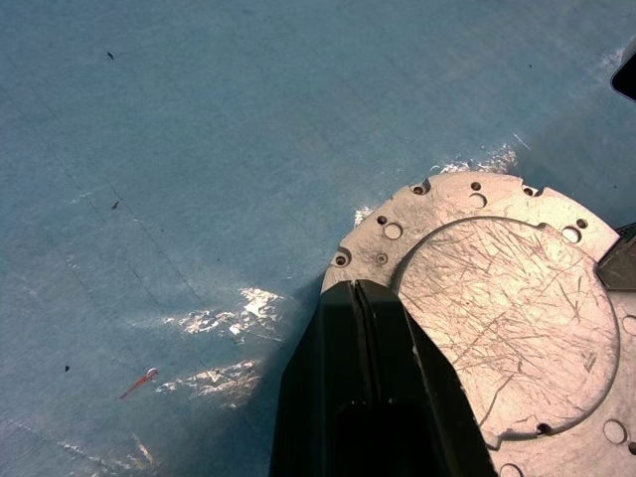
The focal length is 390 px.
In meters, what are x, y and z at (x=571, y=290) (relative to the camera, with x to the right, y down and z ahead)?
(0.073, 0.015, 0.111)

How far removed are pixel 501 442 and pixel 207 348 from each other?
8.9 centimetres

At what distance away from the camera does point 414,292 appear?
10.9cm

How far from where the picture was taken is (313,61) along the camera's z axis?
194 mm

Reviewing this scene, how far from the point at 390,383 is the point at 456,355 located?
4.6 centimetres

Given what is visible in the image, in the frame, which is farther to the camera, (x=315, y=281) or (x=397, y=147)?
(x=397, y=147)

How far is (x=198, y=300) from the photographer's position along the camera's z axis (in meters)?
0.134

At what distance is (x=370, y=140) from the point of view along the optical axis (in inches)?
7.14

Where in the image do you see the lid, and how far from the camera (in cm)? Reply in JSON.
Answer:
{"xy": [507, 328], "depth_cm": 10.4}

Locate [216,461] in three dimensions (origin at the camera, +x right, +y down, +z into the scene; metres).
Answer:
(-0.031, 0.066, 0.115)

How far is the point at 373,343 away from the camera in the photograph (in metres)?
0.072

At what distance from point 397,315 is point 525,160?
0.528 feet

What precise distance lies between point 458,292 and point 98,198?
0.419 feet

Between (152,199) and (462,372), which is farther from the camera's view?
(152,199)

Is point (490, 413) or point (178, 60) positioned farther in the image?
point (178, 60)

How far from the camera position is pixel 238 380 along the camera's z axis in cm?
12.6

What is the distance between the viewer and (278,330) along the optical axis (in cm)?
13.5

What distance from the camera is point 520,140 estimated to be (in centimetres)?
20.3
